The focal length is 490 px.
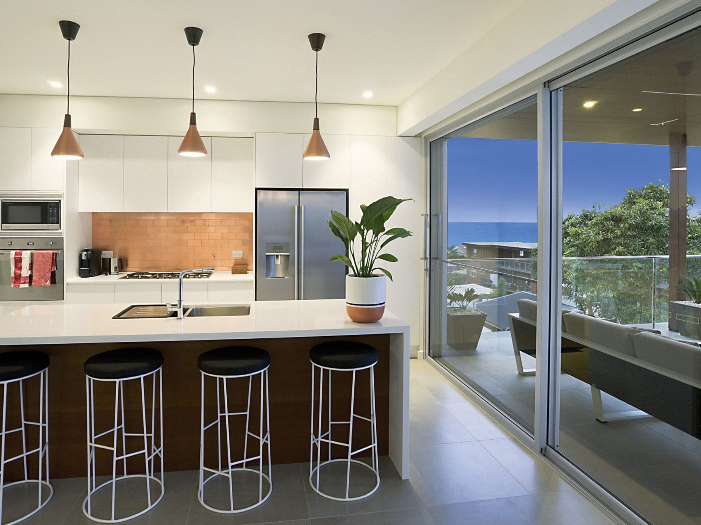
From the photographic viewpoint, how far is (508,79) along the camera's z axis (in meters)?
3.09

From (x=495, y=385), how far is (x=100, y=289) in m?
3.70

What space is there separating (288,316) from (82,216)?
10.8ft

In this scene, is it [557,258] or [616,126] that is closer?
[616,126]

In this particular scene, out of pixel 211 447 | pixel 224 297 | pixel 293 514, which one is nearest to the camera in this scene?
pixel 293 514

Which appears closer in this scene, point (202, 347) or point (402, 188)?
point (202, 347)

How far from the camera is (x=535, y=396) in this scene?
320 cm

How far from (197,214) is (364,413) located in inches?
132

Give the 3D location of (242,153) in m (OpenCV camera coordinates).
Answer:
(-1.13, -1.14, 5.07)

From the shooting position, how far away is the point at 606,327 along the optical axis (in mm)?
2554

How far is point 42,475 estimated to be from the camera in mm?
2667

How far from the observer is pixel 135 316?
2.86m

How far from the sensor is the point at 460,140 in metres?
4.37

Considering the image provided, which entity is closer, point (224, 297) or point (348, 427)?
point (348, 427)

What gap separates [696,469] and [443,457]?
1.36 m

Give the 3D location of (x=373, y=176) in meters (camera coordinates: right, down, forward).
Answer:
(0.22, -0.87, 5.00)

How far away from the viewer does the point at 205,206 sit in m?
5.02

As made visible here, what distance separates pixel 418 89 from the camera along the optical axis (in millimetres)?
4428

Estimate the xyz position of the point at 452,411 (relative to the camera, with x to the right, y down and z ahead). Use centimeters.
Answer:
(78, 115, 383)

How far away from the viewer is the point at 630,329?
7.79ft

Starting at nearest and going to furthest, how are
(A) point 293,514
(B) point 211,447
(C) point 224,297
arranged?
(A) point 293,514, (B) point 211,447, (C) point 224,297

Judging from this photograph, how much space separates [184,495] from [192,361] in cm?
70

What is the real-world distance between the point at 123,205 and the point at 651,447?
4698 millimetres
